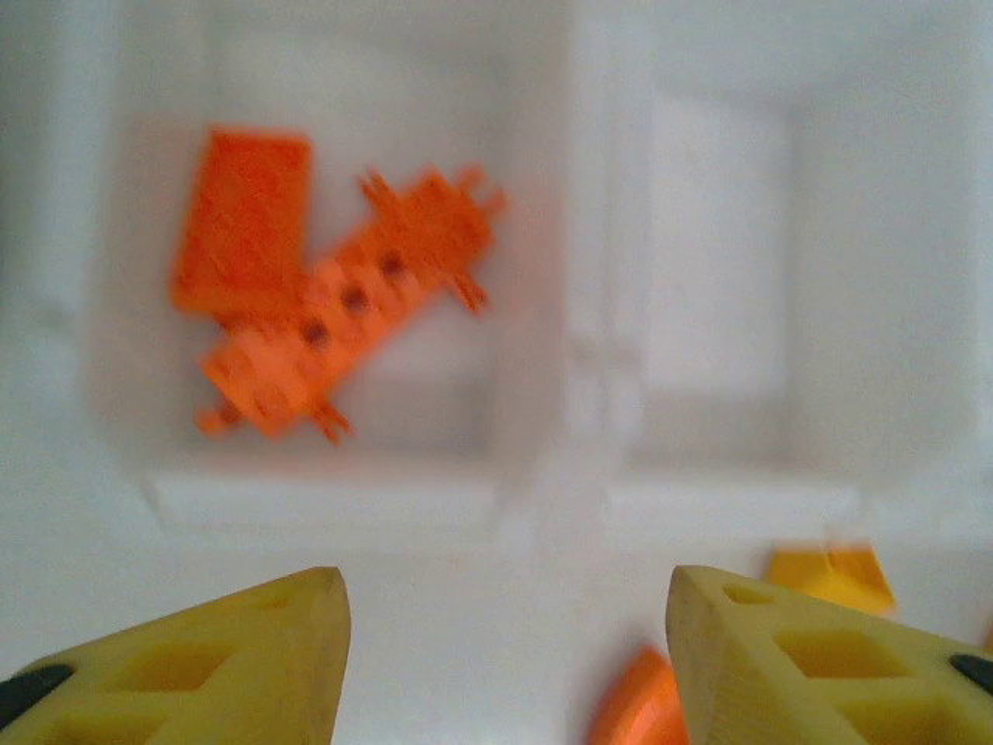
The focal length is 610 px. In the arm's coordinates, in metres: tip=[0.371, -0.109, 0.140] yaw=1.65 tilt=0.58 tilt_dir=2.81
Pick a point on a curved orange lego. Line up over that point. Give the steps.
Curved orange lego: pixel (640, 713)
Where the gripper would land: (436, 518)
Offset right in the picture ≈ 0.074 m
Offset up in the picture ≈ -0.076 m
Picture right, in the arm's axes = (cos(yaw), sin(yaw)) = (cos(1.65), sin(1.65)) = (-0.079, 0.997)
Picture up, in the arm's axes = (-sin(yaw), cos(yaw)) = (-0.997, -0.079)
Move = offset right × picture right + offset up × picture up = 0.074 × (-0.079, 0.997) + (-0.076) × (-0.997, -0.079) = (0.070, 0.080) m
Goal = tip + move = (0.371, -0.109) + (0.070, 0.080) = (0.441, -0.029) m
Length of the move = √(0.070² + 0.080²) = 0.106 m
Lined up before the move (within 0.02 m)? 0.106 ≥ 0.02, so no
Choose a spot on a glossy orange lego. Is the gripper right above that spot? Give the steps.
Glossy orange lego: pixel (273, 371)
Where the gripper would land: (436, 518)
Offset right in the picture ≈ -0.046 m
Offset up in the picture ≈ 0.043 m
Picture right, in the arm's axes = (cos(yaw), sin(yaw)) = (cos(1.65), sin(1.65)) = (-0.079, 0.997)
Picture up, in the arm's axes = (-sin(yaw), cos(yaw)) = (-0.997, -0.079)
Move = offset right × picture right + offset up × picture up = -0.046 × (-0.079, 0.997) + 0.043 × (-0.997, -0.079) = (-0.039, -0.049) m
Goal = tip + move = (0.371, -0.109) + (-0.039, -0.049) = (0.332, -0.158) m
Length of the move = √((-0.039)² + (-0.049)²) = 0.063 m
Lined up (within 0.02 m)? 0.063 ≥ 0.02, so no
